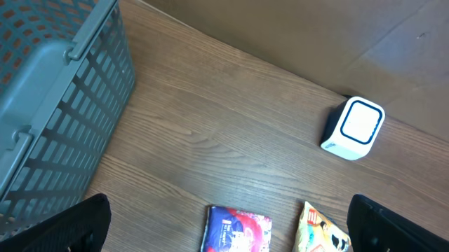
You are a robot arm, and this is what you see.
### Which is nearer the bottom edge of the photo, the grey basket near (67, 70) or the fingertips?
the fingertips

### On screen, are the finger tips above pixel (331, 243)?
yes

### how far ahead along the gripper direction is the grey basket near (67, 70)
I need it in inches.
7.2 inches

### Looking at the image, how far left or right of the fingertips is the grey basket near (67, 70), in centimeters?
left 17.6 centimeters

